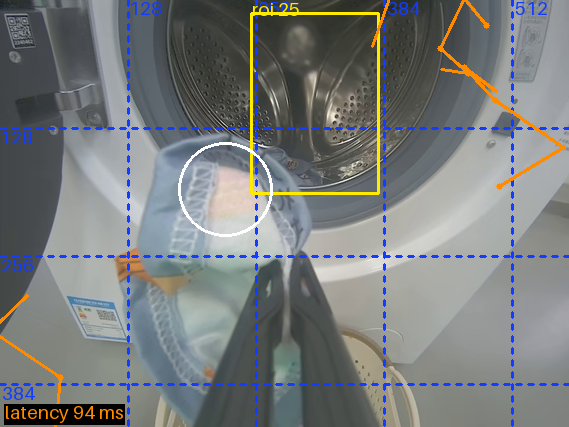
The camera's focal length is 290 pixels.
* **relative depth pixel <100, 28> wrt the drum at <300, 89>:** -35.9 cm
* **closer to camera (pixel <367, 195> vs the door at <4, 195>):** The door at <4, 195>
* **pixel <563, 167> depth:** 28.8 cm
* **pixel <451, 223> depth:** 34.1 cm
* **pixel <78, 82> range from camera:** 25.8 cm
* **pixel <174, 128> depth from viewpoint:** 29.7 cm
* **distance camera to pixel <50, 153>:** 23.8 cm
